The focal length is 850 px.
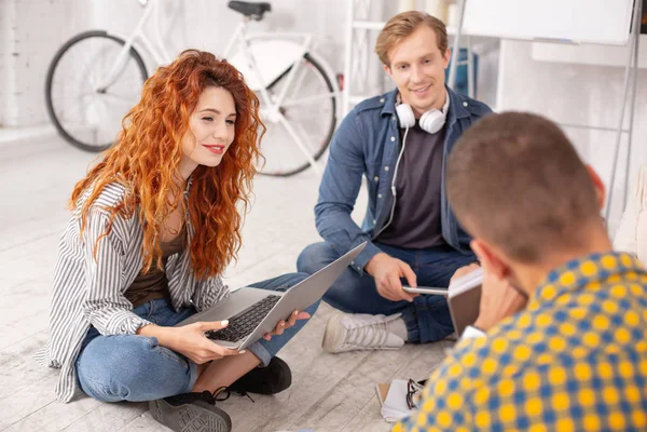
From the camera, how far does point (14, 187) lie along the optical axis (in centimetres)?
387

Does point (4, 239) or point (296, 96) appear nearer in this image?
point (4, 239)

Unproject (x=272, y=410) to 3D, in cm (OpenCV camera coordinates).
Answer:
(-12, 47, 205)

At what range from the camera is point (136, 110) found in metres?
1.95

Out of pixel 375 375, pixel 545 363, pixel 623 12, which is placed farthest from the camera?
pixel 623 12

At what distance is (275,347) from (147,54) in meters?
3.01

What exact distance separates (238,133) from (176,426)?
70 cm

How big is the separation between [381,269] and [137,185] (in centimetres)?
70

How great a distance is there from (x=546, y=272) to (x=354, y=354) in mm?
1469

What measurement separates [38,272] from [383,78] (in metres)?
2.09

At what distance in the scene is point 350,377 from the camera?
2236 mm

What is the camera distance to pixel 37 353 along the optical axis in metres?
2.27

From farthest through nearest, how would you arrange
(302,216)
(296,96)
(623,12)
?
1. (296,96)
2. (302,216)
3. (623,12)

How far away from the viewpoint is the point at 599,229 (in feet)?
3.09

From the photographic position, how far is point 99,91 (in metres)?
4.55

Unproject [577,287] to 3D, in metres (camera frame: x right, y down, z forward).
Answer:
(0.27, 0.08, 0.90)

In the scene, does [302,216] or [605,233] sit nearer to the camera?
[605,233]

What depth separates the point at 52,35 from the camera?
15.5 ft

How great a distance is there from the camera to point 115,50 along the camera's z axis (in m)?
4.62

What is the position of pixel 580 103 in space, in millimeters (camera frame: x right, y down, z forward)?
(1114, -488, 3662)

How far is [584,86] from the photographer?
3.64 meters

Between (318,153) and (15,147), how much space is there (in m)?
1.56

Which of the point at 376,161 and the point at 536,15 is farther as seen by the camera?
the point at 536,15
